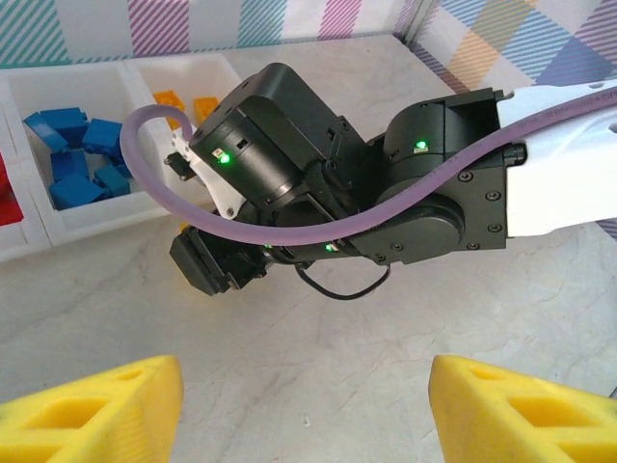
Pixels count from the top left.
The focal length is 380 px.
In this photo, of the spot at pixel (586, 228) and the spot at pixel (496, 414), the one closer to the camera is the spot at pixel (496, 414).
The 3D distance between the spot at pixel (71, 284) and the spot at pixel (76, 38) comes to 14.5 in.
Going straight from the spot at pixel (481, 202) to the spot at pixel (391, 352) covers 10.0 in.
